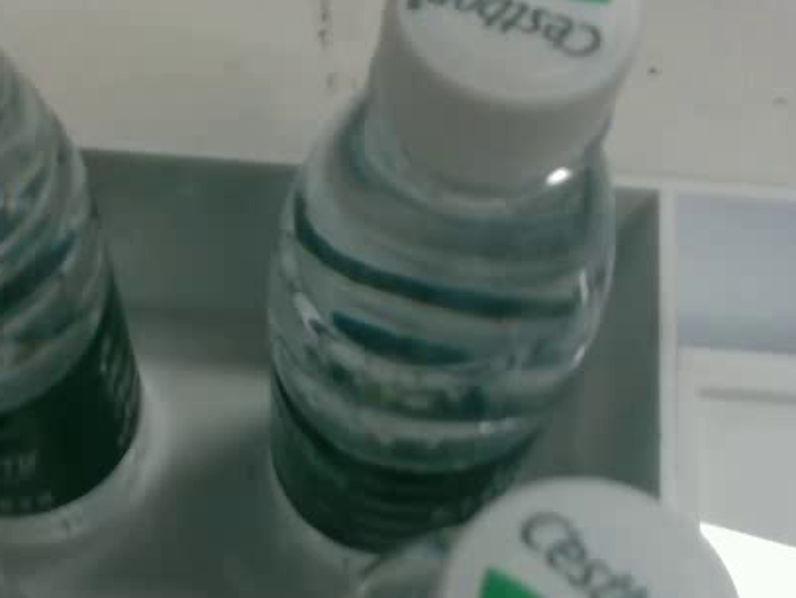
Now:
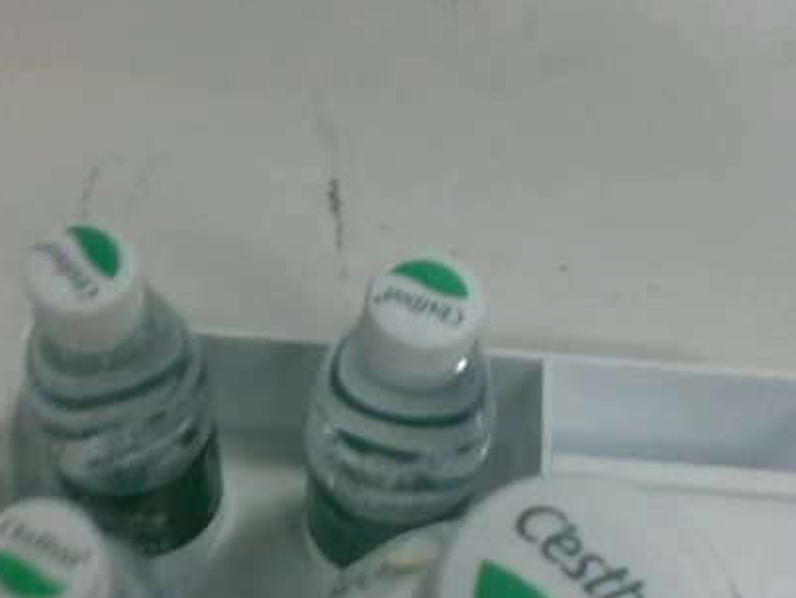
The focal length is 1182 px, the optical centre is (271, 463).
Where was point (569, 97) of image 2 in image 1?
out of view
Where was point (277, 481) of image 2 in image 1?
[229, 393]
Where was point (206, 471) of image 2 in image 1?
[106, 377]
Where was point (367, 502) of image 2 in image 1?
[373, 437]
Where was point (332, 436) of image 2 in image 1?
[312, 321]
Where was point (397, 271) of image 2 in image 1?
out of view
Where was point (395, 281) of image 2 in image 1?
out of view
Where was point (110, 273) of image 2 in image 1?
out of view
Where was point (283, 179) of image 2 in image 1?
out of view
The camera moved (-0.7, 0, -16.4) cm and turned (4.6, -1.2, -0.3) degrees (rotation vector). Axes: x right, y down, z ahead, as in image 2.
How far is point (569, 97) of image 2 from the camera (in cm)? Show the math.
Same point in image 1: out of view, so can't triangulate
Estimated depth ≈ 58.4 cm
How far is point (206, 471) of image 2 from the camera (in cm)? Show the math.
Same point in image 1: (106, 377)
Lens distortion: small
Without the rotation = (106, 377) rotated by (-4.6, 1.2, 0.3) degrees = (132, 471)
Shift in x = 132 - 206 = -74 px
Pixels from centre = 132 - 271 = -139 px
Depth = (focal length × move right - pixels from centre × move ahead) / shift = (1182 × (-0.7) - (-139) × (-16.4)) / (-74) = (-827.4 - 2279.6) / (-74) = -3107 / (-74) = 42.0 cm
